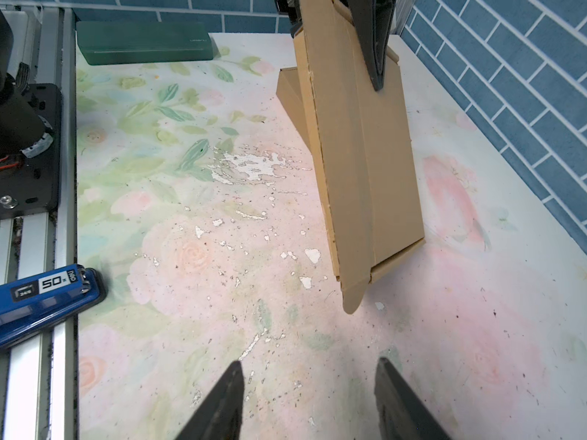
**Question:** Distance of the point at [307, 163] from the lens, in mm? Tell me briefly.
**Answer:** From the lens, the point at [307, 163] is about 394 mm away.

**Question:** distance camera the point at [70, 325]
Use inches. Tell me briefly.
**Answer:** The range from the camera to the point at [70, 325] is 9.7 in.

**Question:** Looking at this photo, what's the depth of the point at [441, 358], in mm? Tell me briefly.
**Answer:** The camera sees the point at [441, 358] at a depth of 278 mm.

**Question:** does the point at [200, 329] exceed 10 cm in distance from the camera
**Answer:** Yes.

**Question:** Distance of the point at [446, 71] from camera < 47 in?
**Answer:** Yes.

